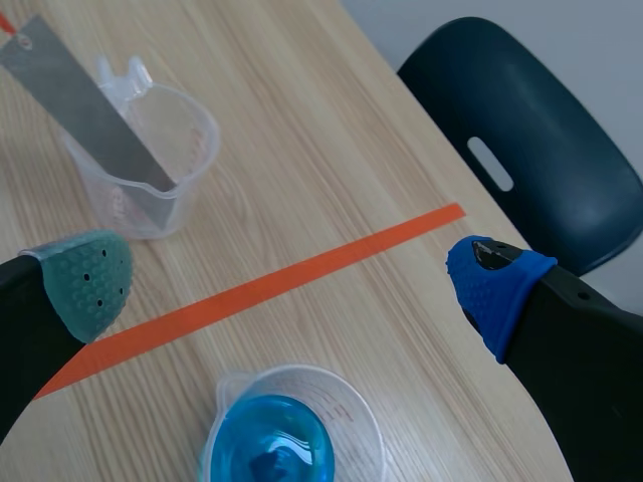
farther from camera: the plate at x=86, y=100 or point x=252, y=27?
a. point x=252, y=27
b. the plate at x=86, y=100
a.
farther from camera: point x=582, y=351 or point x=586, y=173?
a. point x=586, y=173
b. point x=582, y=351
a.
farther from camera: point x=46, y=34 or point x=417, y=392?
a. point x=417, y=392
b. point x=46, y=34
a.
